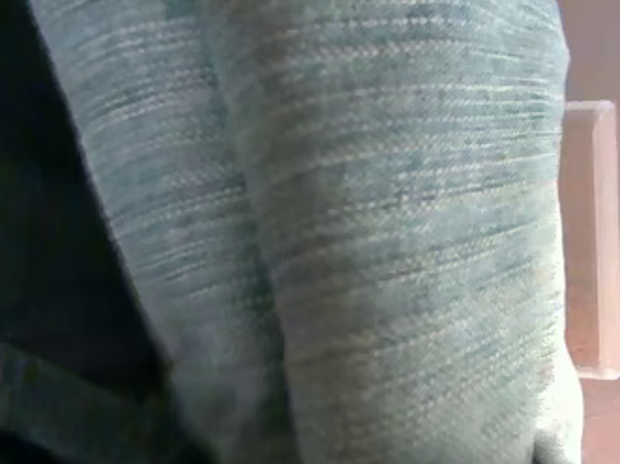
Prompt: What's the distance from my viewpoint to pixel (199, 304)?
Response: ~7.6 centimeters

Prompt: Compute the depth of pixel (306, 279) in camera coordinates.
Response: ~6.5 centimeters

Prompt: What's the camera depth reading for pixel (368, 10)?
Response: ~6.1 centimeters

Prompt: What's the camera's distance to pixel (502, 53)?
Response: ~6.8 centimeters

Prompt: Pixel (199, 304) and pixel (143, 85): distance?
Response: ~2.6 centimeters

